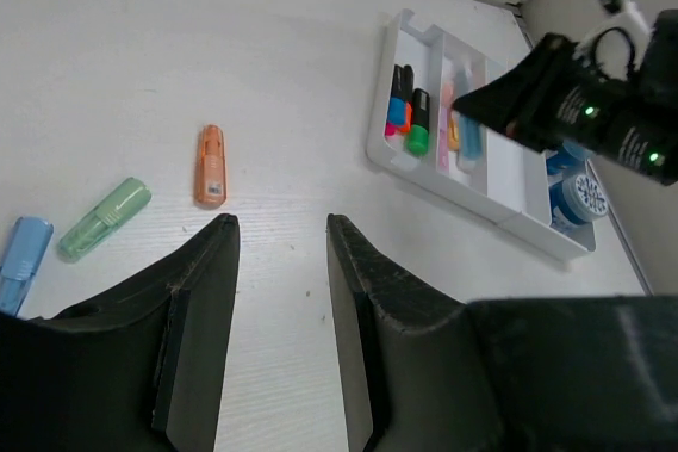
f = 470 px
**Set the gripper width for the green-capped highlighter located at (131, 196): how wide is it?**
0.026 m.

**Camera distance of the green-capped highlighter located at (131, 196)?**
0.392 m.

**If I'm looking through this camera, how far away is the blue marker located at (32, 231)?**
0.346 m.

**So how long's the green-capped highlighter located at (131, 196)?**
0.084 m.

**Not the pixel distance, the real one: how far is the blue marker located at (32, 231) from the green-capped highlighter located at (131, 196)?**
0.078 m.

